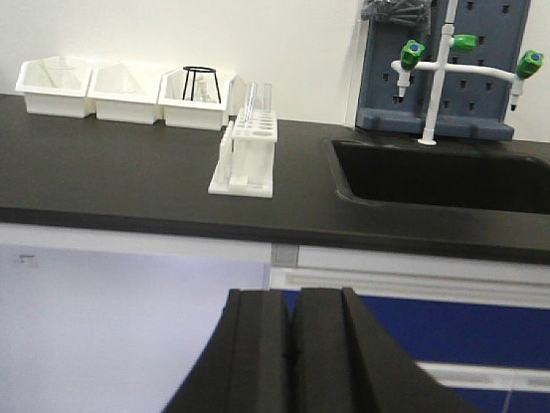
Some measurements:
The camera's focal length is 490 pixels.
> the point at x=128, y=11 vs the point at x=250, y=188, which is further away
the point at x=128, y=11
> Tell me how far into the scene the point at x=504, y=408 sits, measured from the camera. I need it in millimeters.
approx. 776 mm
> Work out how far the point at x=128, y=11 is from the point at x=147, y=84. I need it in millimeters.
approx. 185 mm
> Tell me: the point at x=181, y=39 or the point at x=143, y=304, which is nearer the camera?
the point at x=143, y=304
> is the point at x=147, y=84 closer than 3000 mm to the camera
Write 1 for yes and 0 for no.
1
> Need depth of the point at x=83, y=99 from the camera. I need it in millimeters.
approx. 1135 mm
